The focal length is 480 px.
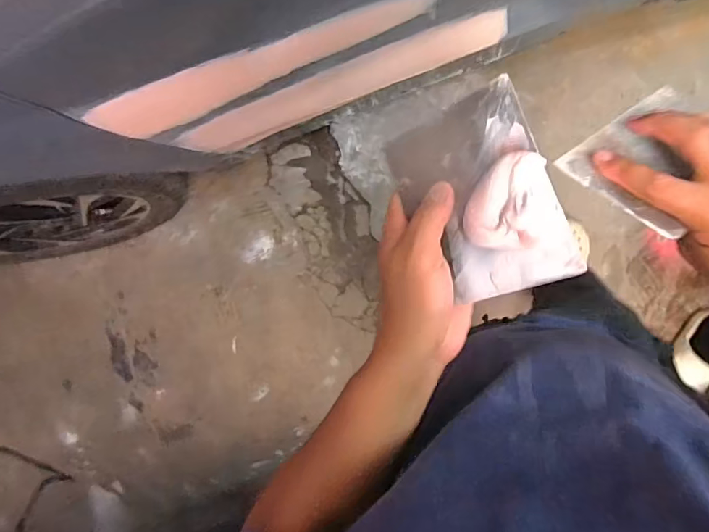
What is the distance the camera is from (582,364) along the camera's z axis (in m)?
0.370

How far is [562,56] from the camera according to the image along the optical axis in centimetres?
139.0

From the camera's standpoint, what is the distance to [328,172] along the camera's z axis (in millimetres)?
1492

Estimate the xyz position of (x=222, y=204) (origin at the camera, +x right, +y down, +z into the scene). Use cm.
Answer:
(-42.2, -19.6, 155.0)

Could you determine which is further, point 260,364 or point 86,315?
point 86,315

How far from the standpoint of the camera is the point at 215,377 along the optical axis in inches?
61.40

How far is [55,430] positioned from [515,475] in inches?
74.40

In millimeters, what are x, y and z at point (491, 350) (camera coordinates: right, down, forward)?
(120, 74, 420)

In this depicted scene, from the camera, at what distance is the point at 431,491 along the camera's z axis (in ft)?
0.967

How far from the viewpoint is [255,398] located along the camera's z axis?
5.021 feet

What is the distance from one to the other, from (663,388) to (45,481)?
2013mm

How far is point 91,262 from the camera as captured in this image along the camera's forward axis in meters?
1.539

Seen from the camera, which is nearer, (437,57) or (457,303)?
(457,303)

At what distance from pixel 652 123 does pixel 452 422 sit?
25.8 centimetres

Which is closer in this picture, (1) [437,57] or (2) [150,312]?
(1) [437,57]

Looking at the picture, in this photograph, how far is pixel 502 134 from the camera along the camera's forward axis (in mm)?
327

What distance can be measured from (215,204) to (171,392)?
2.076 feet

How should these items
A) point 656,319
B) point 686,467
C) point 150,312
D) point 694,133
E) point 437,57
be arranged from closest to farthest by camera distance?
point 686,467, point 694,133, point 437,57, point 656,319, point 150,312

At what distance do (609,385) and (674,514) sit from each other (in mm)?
104

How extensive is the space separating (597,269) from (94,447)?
178.9cm

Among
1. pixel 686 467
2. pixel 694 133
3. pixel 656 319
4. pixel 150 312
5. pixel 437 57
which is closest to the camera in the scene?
pixel 686 467

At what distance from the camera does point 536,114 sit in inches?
58.17

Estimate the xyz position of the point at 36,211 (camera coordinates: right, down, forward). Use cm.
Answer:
(-82.3, -14.2, 126.1)
